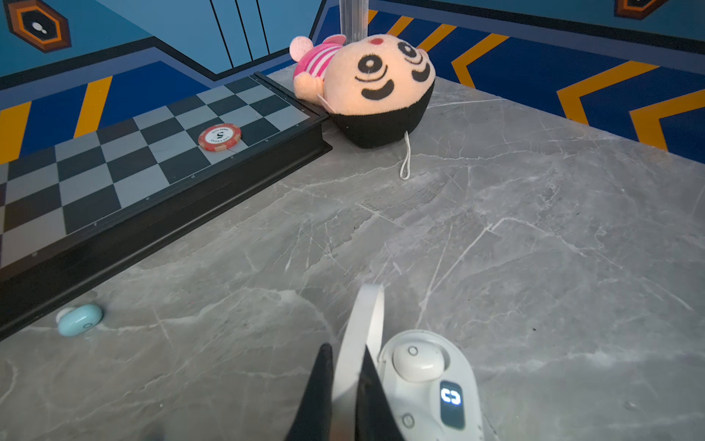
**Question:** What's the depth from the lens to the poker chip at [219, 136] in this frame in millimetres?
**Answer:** Approximately 241 mm.

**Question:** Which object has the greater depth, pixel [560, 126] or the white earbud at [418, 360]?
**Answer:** Pixel [560, 126].

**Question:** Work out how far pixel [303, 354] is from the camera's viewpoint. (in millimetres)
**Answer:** Approximately 156 mm.

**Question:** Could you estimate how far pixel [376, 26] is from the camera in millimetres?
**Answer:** Approximately 501 mm.

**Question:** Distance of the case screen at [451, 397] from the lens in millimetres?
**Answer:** Approximately 96 mm.

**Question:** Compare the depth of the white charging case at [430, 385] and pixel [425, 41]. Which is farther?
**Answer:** Pixel [425, 41].

